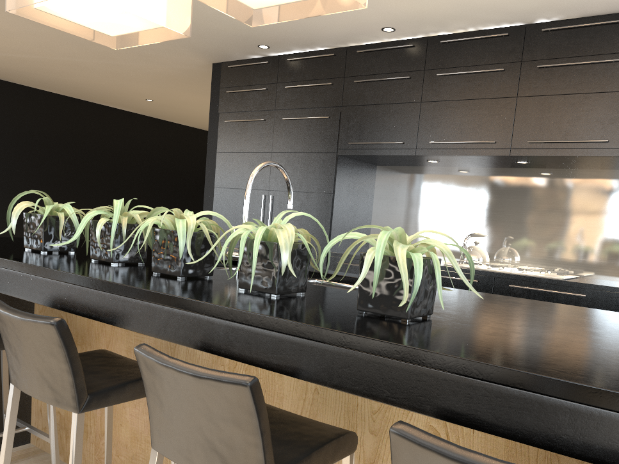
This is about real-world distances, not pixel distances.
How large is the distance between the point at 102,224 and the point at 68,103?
705 cm

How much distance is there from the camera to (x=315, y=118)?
4.98 m

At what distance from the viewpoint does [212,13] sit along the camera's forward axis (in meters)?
4.35

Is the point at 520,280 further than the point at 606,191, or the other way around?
the point at 606,191

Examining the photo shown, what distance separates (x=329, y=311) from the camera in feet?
4.44

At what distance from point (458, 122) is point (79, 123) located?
241 inches

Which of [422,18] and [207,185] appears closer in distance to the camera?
[422,18]

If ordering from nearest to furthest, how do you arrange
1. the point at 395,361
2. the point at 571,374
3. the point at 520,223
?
1. the point at 571,374
2. the point at 395,361
3. the point at 520,223

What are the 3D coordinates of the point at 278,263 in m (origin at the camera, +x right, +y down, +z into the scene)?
(-0.08, 0.08, 1.51)

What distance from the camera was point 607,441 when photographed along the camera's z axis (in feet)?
2.72

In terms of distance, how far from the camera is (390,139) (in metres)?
4.55

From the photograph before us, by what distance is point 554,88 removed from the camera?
12.7 feet

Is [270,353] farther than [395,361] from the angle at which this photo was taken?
Yes

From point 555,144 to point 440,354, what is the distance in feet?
10.7

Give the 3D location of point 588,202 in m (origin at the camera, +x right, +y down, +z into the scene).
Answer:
(2.11, -0.22, 4.33)

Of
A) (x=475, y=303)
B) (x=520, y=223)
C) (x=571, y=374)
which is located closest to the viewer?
(x=571, y=374)

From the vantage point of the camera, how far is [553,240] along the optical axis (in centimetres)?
446

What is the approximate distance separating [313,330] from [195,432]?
1.22 feet

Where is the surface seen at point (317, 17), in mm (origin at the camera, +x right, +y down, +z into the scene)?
(55, -1536, 4246)

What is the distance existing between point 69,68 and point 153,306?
5.91 meters

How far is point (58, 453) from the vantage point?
2.34 metres

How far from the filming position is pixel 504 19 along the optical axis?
13.0 feet

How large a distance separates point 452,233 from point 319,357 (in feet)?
13.1
